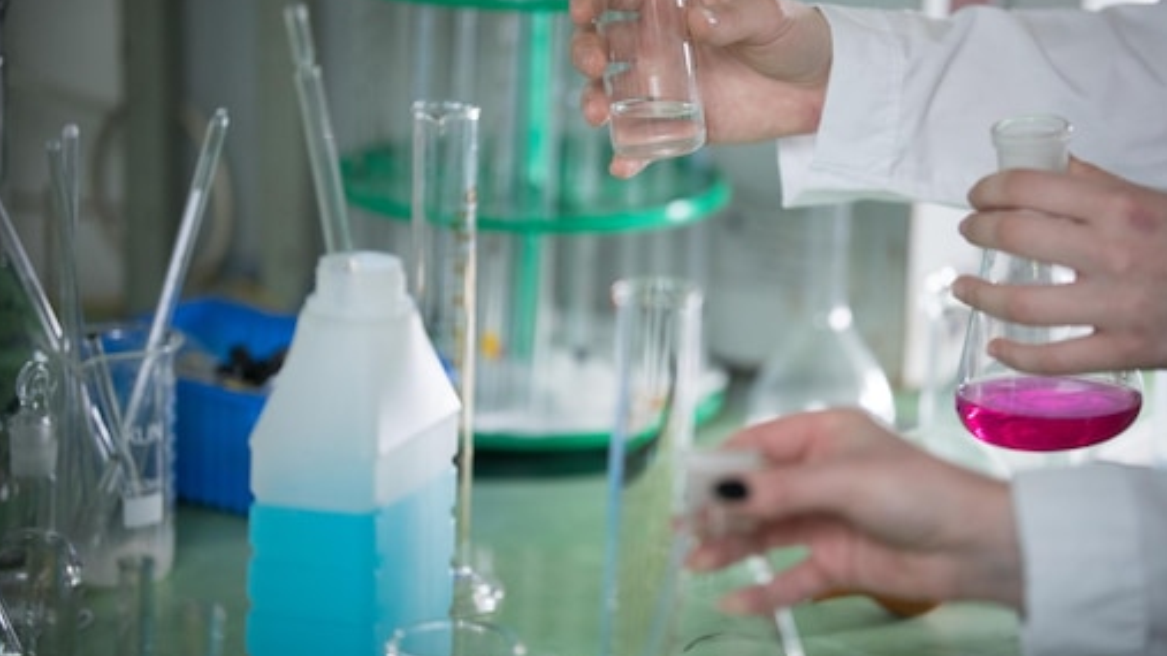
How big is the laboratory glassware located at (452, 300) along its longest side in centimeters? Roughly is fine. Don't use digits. twenty-eight centimetres
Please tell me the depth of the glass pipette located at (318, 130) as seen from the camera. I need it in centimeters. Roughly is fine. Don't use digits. one hundred fifty-nine centimetres
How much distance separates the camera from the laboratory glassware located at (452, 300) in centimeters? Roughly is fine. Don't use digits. one hundred sixty-three centimetres
